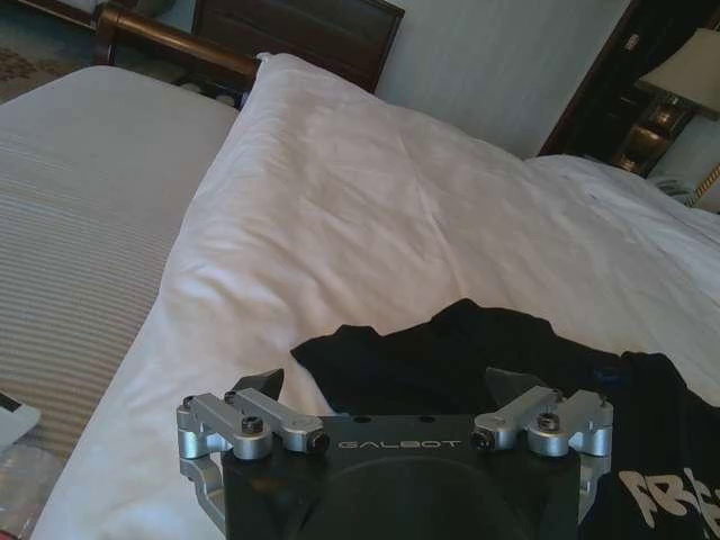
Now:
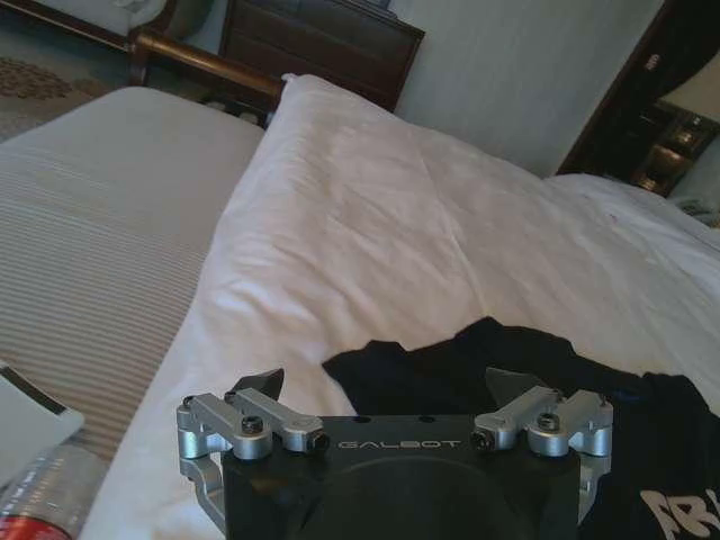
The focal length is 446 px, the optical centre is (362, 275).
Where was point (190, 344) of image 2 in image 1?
[152, 334]
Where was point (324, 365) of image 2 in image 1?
[293, 352]
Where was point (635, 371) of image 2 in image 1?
[614, 351]
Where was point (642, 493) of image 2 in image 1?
[621, 474]
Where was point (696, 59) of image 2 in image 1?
[675, 39]
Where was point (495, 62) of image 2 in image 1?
[476, 42]
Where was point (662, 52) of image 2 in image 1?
[640, 32]
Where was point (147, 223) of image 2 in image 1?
[113, 208]
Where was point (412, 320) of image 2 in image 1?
[388, 303]
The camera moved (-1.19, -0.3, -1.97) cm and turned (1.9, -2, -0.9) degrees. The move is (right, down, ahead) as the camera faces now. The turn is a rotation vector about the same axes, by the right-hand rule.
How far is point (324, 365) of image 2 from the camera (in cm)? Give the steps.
Match in image 1: (293, 352)
Lens distortion: small
Corrected for the turn = (293, 352) rotated by (-1.9, 2, 0.9) degrees = (307, 366)
Parallax in x = 307 − 324 = -17 px
Pixels from centre = 307 − 362 = -55 px
Depth = (focal length × move right − pixels from centre × move ahead) / parallax = (446 × (-1.19) − (-55) × (-1.97)) / (-17) = (-530.74 − 108.35) / (-17) = -639.09 / (-17) = 37.6 cm
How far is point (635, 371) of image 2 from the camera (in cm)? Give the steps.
Match in image 1: (614, 351)
Lens distortion: small
Corrected for the turn = (614, 351) rotated by (-1.9, 2, 0.9) degrees = (635, 372)
Parallax in y = 372 − 371 = 1 px, too small to triangulate
Depth by eye ≈ 61.2 cm
